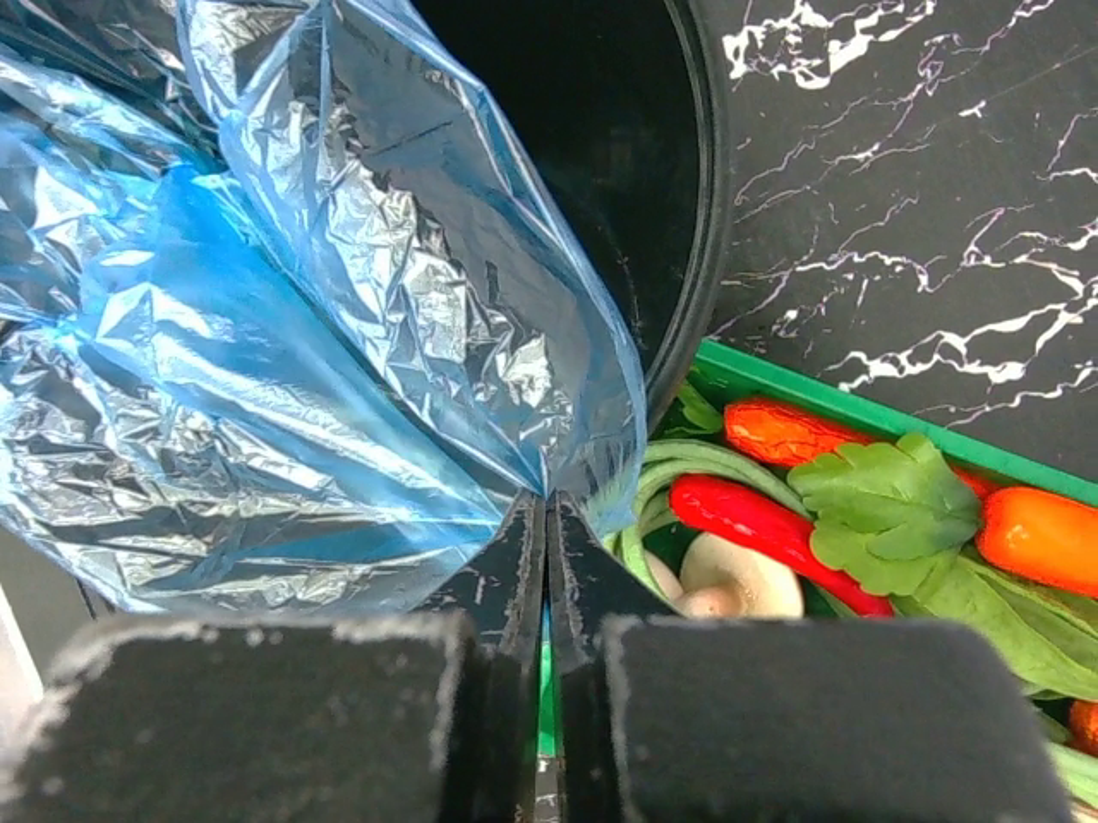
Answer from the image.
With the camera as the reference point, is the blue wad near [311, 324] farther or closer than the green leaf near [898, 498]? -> Closer.
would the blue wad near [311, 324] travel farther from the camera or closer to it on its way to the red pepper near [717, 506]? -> Farther.
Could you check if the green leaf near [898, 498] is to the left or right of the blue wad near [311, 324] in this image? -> Right.
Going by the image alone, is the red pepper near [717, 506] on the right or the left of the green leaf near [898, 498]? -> Left.
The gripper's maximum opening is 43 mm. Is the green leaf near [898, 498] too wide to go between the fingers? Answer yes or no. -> Yes.
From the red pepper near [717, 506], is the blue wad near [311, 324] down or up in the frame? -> Up.
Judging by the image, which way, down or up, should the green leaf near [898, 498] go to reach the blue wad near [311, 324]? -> Up.
